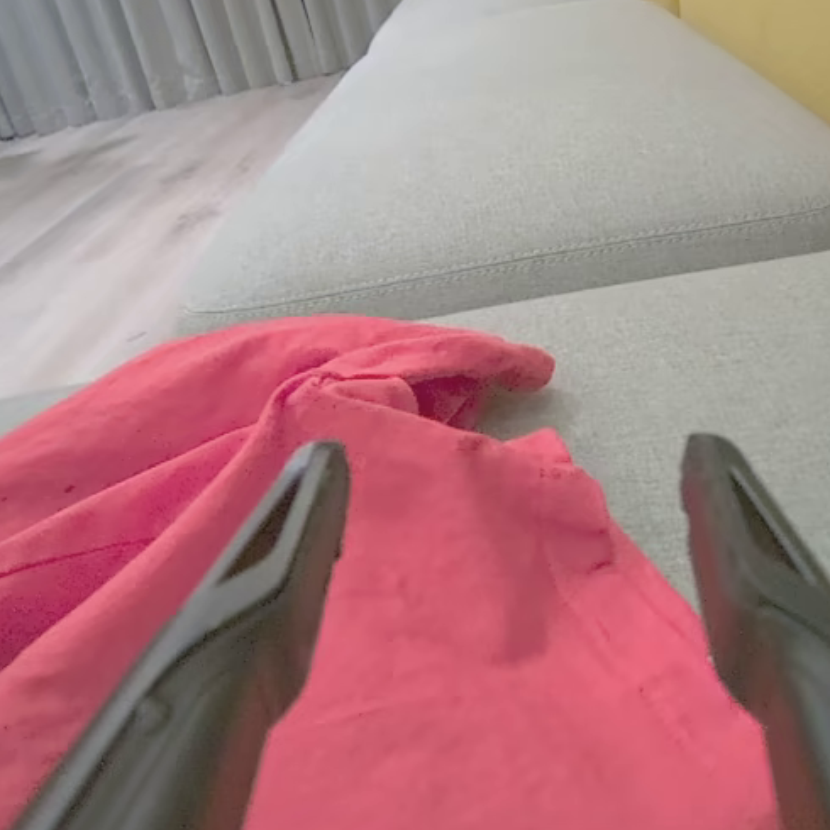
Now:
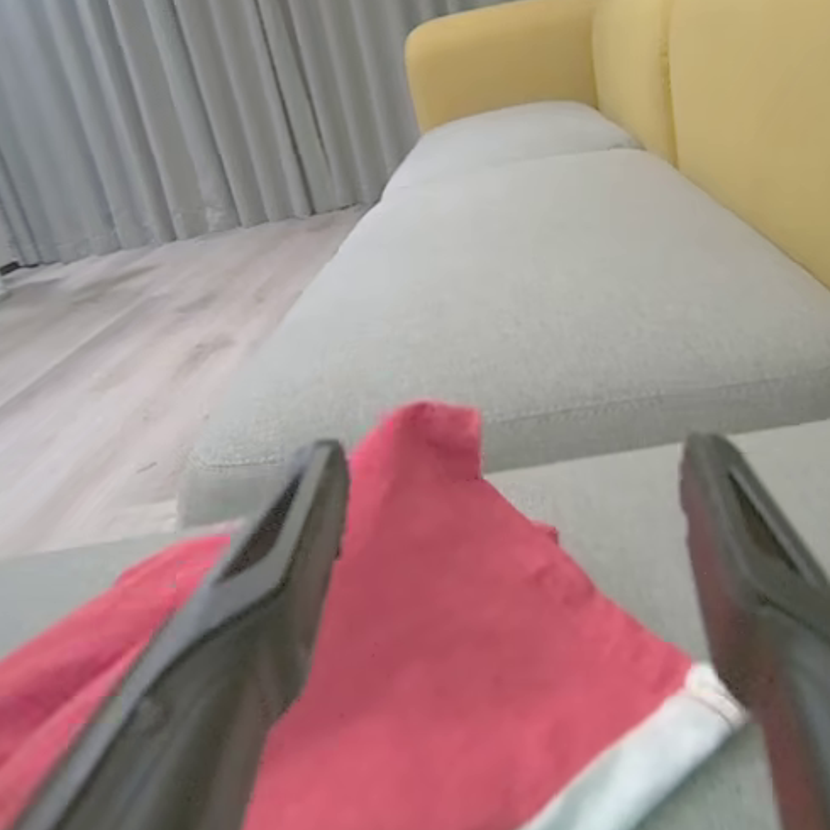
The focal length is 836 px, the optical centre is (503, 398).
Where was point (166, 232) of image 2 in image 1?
[144, 102]
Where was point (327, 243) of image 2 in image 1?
[311, 106]
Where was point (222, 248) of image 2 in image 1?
[203, 116]
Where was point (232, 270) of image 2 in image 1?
[214, 140]
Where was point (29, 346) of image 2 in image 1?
[9, 220]
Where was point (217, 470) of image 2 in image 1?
[204, 315]
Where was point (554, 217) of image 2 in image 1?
[548, 64]
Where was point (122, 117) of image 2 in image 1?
out of view
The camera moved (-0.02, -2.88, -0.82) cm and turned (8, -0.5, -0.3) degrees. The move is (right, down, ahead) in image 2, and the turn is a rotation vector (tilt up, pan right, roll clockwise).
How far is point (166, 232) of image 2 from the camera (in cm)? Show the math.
Same point in image 1: (144, 102)
Lens distortion: small
Without the rotation = (144, 102) rotated by (-8, 0.5, 0.3) degrees = (167, 227)
Parallax in y = 227 - 232 = -5 px, too small to triangulate
Depth ≈ 368.4 cm
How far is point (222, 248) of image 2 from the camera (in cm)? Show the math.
Same point in image 1: (203, 116)
Lens distortion: small
Without the rotation = (203, 116) rotated by (-8, 0.5, 0.3) degrees = (223, 240)
Parallax in y = 240 - 248 = -8 px, too small to triangulate
Depth ≈ 326.7 cm
